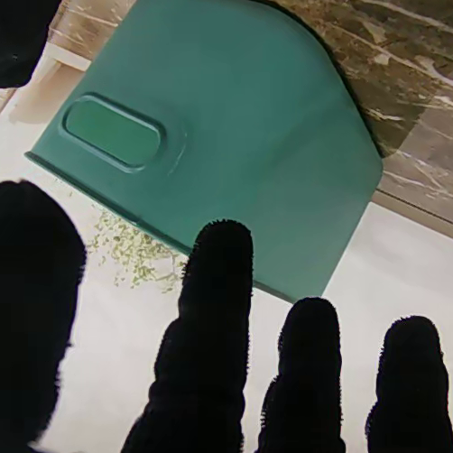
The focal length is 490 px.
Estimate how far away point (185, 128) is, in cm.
26.4
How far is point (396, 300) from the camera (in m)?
0.59
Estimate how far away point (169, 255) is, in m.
0.72
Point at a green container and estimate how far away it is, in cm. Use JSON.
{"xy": [205, 132], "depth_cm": 26.3}
